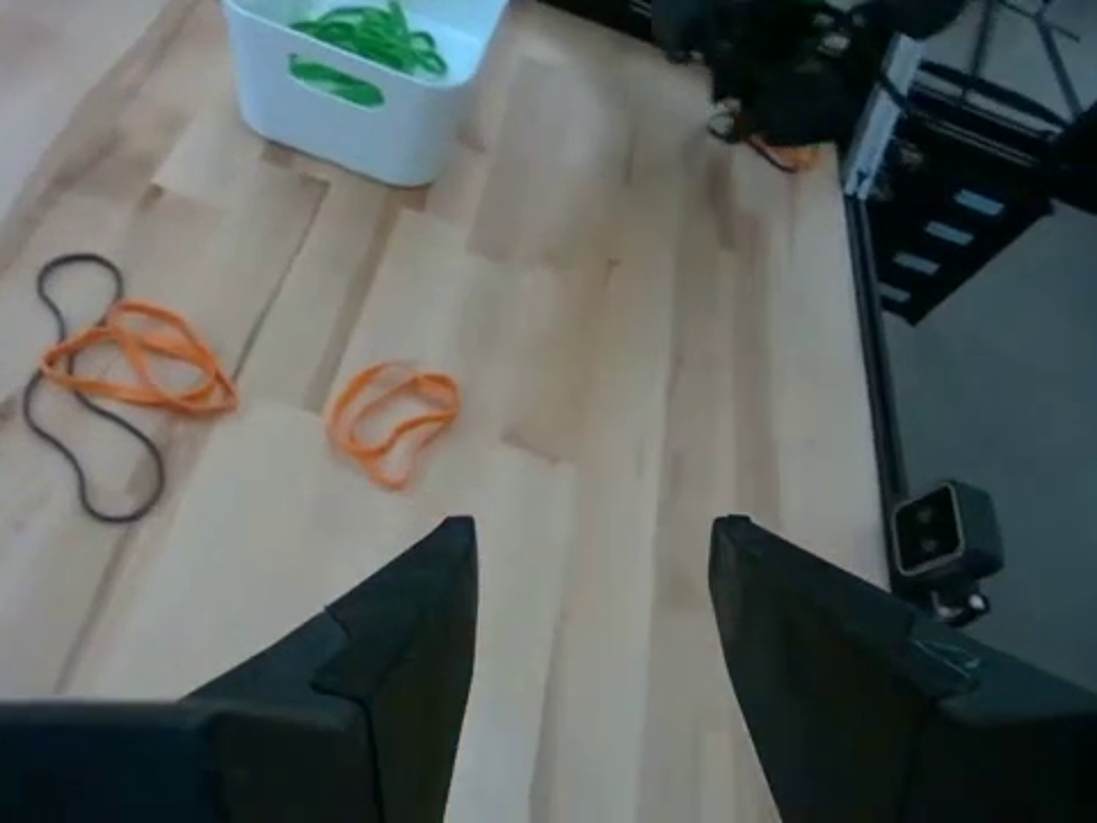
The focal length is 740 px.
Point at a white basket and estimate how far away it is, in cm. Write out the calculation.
Pixel: (389, 140)
Edge pixels: (238, 92), (469, 92)
Size in pixels = 469 - 238 = 231 px
Physical size: about 13.6 cm
Depth = focal length * physical size / size in pixels = 740 * 13.6 / 231 = 43.6 cm
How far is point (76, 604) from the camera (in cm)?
29.1
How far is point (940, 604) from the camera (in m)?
0.396
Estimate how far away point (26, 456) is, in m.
0.314
